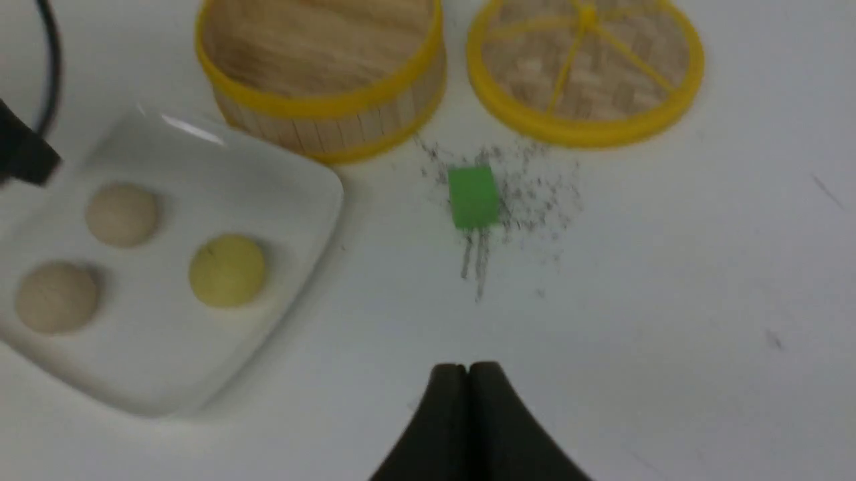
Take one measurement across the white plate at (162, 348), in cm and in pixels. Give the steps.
Physical size ≈ 23.3 cm
Edge pixels: (72, 386), (236, 131)
Size in pixels = sqrt((236 - 72)^2 + (386 - 131)^2) = 303 px
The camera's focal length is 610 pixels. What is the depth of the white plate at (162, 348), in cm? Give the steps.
Distance from the camera = focal length * physical size / size in pixels = 610 * 23.3 / 303 = 46.9 cm
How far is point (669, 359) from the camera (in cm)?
41.1
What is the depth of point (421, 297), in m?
0.448
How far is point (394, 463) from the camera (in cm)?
8.0
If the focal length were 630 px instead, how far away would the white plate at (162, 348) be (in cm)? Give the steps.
Distance from the camera = focal length * physical size / size in pixels = 630 * 23.3 / 303 = 48.4 cm
